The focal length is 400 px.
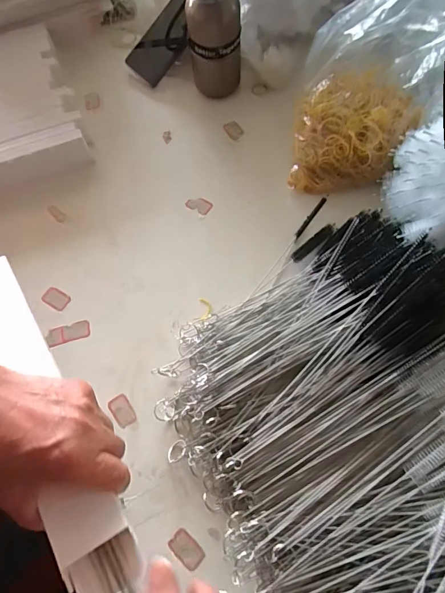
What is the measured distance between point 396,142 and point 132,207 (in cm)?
36.2

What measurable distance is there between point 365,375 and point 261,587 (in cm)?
22.3

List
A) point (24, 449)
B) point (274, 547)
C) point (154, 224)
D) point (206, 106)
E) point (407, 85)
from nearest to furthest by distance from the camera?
point (24, 449)
point (274, 547)
point (407, 85)
point (154, 224)
point (206, 106)

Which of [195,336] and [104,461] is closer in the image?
[104,461]

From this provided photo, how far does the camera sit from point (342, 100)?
505 millimetres

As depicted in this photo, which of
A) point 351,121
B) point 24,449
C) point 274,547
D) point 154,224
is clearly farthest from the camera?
point 154,224

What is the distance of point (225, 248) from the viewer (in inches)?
21.17

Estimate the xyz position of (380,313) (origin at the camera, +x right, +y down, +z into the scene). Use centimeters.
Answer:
(16.0, 1.7, 41.1)

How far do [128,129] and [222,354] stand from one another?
0.392 m

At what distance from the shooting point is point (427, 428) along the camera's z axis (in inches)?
15.29

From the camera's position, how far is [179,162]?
61.2 cm

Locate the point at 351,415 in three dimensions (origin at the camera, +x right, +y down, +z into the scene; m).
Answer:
(0.130, 0.121, 0.408)

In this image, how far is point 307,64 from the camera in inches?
21.48

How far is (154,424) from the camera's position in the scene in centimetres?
45.8

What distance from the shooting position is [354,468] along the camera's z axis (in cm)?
39.7

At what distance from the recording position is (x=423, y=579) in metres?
0.350

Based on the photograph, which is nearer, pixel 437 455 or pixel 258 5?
pixel 437 455

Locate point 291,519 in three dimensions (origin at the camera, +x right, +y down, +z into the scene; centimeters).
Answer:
(6.6, 21.5, 39.0)

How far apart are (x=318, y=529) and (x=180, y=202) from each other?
0.431m

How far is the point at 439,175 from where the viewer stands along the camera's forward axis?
1.374 feet

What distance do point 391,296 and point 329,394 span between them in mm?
118

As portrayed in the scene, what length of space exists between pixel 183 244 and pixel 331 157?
22.6 centimetres

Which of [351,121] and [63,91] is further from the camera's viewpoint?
[63,91]
